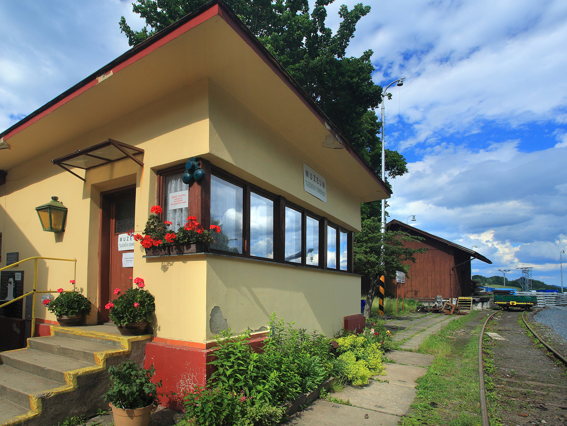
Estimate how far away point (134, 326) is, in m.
4.74
